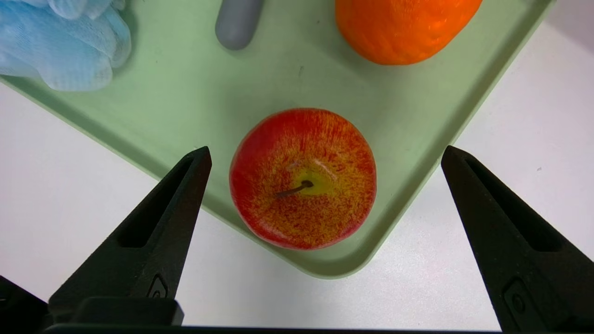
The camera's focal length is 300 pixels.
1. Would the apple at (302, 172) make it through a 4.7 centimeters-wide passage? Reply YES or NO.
NO
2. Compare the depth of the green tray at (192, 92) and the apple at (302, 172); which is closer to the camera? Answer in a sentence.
In the depth comparison of the green tray at (192, 92) and the apple at (302, 172), the closer one is the apple.
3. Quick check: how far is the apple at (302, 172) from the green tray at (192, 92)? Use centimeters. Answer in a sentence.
Measured point to point, the apple at (302, 172) and the green tray at (192, 92) are 11.4 centimeters apart.
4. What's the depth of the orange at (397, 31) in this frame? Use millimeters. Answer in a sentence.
Relative to the camera, the orange at (397, 31) sits at a depth of 138 millimeters.
